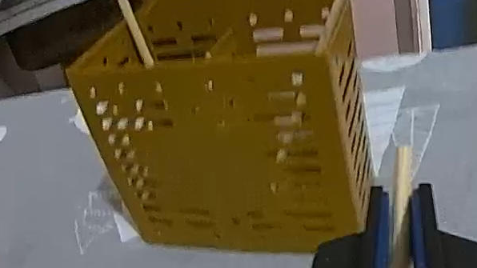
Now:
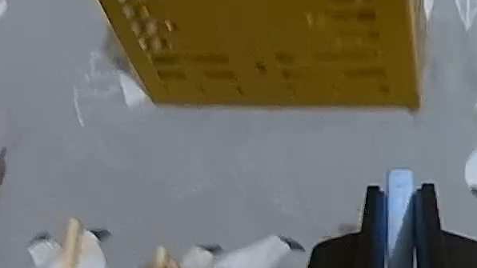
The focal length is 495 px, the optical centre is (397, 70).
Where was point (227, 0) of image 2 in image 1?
[207, 167]
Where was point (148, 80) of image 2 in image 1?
[140, 222]
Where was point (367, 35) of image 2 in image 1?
[319, 199]
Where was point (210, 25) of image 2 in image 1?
[193, 185]
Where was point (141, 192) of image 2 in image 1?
out of view
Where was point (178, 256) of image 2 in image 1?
out of view
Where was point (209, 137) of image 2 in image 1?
out of view
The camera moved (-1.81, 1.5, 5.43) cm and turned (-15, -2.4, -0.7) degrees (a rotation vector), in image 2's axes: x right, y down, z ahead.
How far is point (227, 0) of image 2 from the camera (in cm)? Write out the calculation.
Same point in image 1: (207, 167)
Lens distortion: too large to triangulate
Estimated depth ≈ 20.2 cm
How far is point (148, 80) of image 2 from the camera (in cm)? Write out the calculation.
Same point in image 1: (140, 222)
Lens distortion: too large to triangulate
Estimated depth ≈ 24.3 cm
